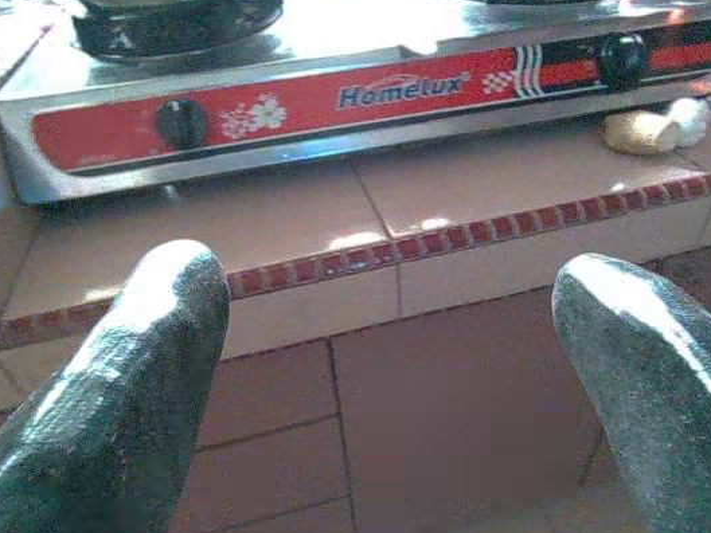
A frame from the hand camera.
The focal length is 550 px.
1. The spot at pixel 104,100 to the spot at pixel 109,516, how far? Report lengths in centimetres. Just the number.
41.5
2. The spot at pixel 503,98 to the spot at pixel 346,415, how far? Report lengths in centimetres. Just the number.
34.5
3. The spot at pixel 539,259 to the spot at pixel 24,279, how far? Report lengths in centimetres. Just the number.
37.9
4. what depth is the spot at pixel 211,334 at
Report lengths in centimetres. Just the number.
9.1
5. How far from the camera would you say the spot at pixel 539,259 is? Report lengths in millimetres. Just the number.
423
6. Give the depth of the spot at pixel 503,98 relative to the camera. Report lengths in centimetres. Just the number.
46.0
